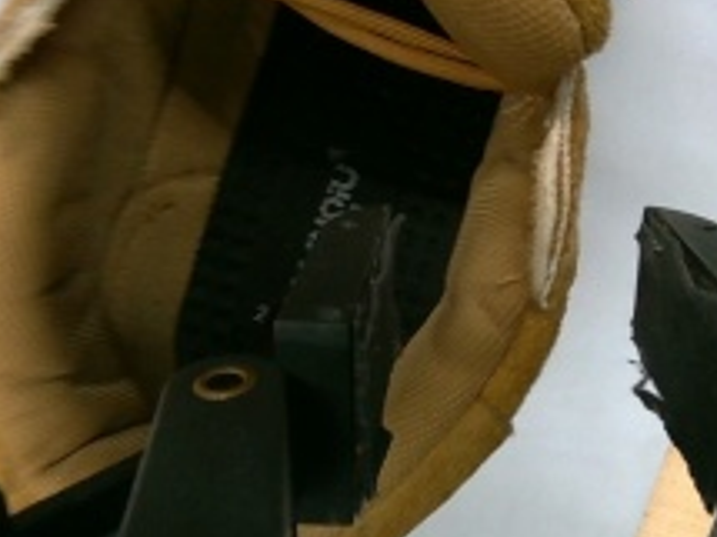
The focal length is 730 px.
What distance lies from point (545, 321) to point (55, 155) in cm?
8.2

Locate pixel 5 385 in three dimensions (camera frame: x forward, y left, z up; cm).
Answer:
(12.3, 5.5, -1.8)

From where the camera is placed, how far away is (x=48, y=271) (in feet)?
0.42

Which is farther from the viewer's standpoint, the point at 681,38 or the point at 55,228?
the point at 681,38

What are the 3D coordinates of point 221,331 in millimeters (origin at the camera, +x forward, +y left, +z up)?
(212, 37, -17)

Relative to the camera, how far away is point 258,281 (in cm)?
21.0

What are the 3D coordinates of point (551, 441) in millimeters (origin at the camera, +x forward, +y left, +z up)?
(255, -69, -61)

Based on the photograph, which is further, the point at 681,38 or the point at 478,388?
the point at 681,38

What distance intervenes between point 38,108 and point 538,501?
0.692 feet

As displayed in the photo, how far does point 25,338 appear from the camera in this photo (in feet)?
0.41

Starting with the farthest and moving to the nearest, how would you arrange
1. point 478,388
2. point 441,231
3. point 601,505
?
1. point 601,505
2. point 441,231
3. point 478,388

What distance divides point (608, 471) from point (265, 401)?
217 millimetres

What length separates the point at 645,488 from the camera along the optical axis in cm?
25.3

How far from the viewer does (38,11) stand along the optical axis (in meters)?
0.10

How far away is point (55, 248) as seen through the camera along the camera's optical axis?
130 mm

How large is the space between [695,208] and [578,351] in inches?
2.55

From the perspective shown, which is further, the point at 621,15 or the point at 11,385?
the point at 621,15

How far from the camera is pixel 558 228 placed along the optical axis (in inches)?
3.82

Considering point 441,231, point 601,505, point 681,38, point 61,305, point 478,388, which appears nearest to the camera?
point 478,388

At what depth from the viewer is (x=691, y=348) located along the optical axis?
0.261 ft

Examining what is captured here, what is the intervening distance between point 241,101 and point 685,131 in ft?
0.49

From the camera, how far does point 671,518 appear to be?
25.7cm

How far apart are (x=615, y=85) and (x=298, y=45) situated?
0.361 ft
